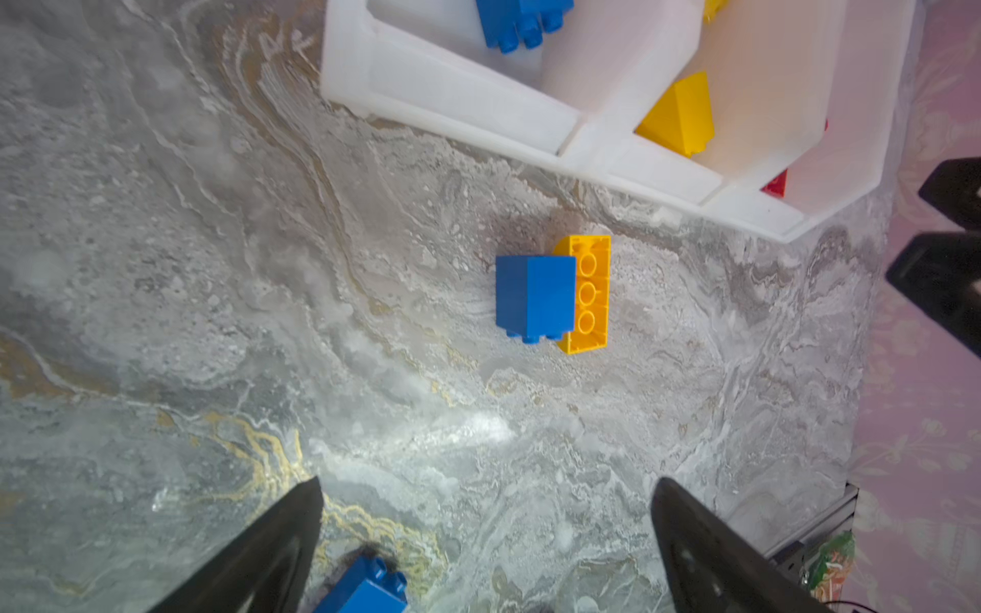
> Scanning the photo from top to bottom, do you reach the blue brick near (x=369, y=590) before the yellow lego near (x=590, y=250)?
no
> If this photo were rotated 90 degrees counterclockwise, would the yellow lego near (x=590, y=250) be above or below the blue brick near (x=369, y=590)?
above
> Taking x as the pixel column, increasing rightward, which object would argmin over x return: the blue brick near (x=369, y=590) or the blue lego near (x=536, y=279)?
the blue brick
